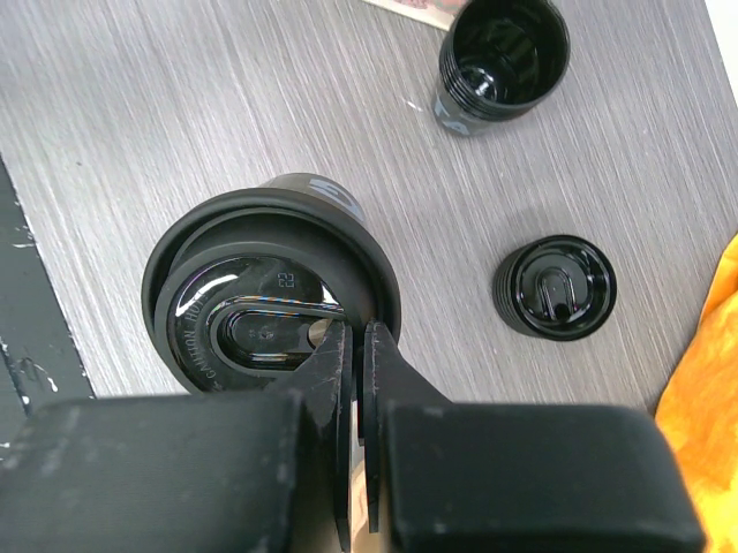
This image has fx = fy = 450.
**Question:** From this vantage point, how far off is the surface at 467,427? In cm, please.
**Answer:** Roughly 3.3 cm.

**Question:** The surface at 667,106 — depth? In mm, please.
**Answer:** Its depth is about 461 mm.

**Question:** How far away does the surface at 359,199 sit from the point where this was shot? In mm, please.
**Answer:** Somewhere near 435 mm.

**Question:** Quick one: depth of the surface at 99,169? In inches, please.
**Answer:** Roughly 16.3 in from the viewpoint.

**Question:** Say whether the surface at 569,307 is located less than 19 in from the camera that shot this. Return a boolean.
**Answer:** True

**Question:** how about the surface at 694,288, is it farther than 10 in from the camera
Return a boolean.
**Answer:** True

